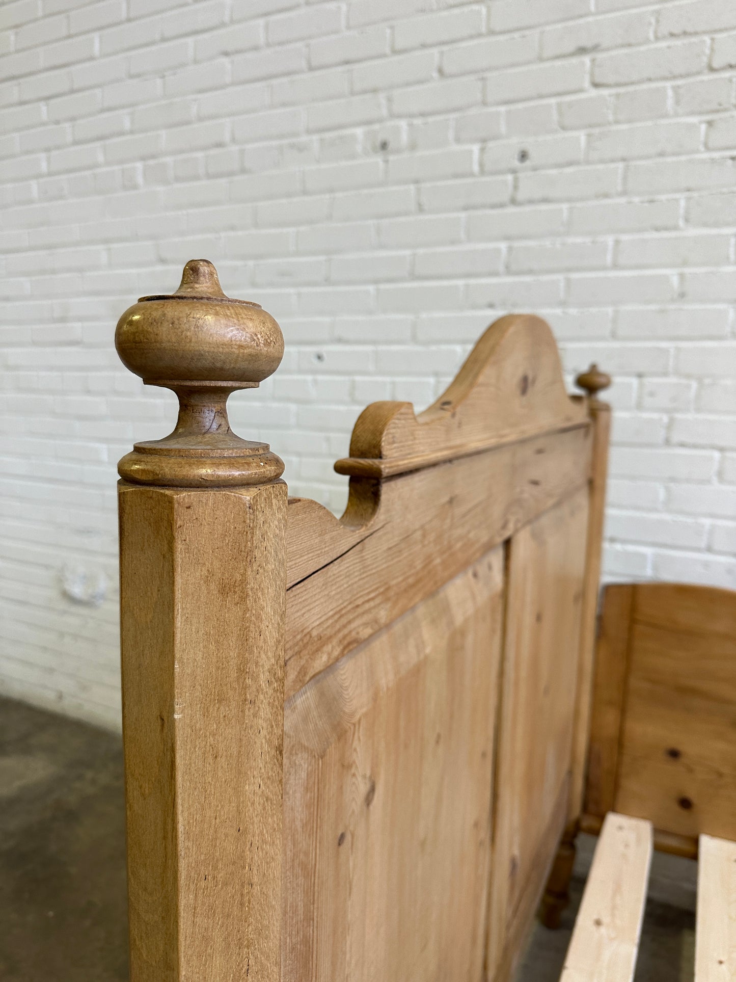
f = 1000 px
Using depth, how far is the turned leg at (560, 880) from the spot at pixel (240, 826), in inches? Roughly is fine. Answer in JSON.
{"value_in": 48}

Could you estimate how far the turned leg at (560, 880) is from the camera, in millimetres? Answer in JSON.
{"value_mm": 1839}

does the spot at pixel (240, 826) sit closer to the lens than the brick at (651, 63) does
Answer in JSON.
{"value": true}

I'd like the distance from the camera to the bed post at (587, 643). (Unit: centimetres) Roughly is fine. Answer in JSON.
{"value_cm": 182}

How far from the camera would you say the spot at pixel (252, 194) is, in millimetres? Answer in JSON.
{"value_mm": 2168}

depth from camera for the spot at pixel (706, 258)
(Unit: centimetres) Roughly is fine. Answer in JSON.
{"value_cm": 173}

